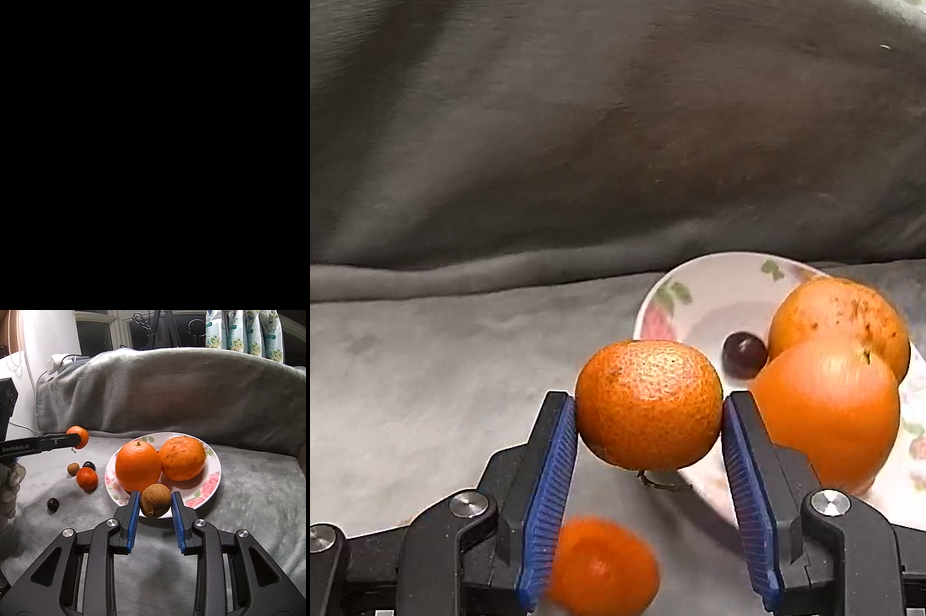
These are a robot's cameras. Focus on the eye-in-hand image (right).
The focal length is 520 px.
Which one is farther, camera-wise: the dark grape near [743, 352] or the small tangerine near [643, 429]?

the dark grape

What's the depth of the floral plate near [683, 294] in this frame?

~10.2 inches

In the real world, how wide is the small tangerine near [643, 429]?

~1.3 inches

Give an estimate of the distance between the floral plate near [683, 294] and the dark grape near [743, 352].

~1.7 inches

